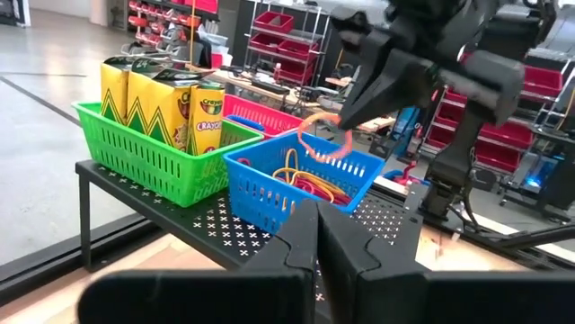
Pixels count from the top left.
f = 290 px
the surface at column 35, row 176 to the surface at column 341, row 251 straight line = 2421 millimetres
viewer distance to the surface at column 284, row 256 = 64 millimetres
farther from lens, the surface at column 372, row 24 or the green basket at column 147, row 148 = The surface at column 372, row 24
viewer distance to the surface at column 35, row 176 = 1846 millimetres
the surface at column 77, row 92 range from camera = 3452 millimetres
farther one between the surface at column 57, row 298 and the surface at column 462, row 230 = The surface at column 462, row 230
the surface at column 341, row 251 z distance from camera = 69 millimetres
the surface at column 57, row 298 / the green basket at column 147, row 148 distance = 201 millimetres
